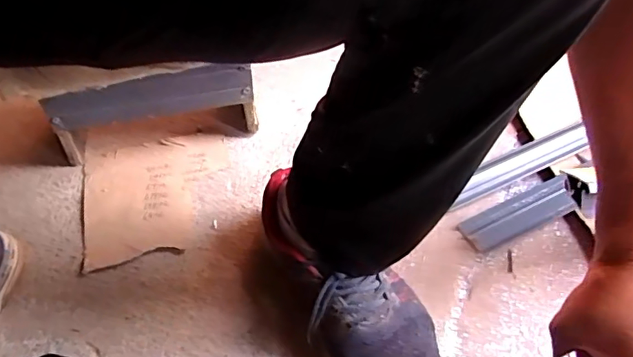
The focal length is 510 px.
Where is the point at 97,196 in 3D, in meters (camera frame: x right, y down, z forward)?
(-0.275, 0.022, 0.645)

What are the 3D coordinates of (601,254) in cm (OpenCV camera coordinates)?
(20.5, 5.4, 36.9)

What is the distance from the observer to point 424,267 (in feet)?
1.910

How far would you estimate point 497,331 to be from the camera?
0.532m

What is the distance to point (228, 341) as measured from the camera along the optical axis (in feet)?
1.713

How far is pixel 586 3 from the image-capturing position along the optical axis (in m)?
0.256

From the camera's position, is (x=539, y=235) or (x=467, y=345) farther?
(x=539, y=235)

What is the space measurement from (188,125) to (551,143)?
19.66 inches

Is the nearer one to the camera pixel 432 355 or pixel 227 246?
pixel 432 355

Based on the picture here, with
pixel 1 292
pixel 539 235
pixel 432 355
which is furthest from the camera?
pixel 539 235

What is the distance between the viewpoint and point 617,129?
367 millimetres

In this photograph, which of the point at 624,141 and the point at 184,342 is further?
the point at 184,342

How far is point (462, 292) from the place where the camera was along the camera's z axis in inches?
22.21

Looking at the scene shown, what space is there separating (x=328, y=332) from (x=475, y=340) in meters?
0.164

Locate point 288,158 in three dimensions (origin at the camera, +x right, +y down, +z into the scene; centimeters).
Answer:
(-3.8, -2.7, 69.3)

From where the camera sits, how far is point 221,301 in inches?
21.65

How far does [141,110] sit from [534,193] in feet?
1.631

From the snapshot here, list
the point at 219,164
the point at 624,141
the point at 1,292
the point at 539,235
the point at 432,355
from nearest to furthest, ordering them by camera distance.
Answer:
the point at 624,141
the point at 432,355
the point at 1,292
the point at 539,235
the point at 219,164

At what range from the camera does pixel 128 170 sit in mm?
677

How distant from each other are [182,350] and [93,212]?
220mm

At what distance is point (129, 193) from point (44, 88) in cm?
16.3

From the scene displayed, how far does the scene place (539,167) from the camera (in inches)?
26.25

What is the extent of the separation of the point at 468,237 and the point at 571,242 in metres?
0.121
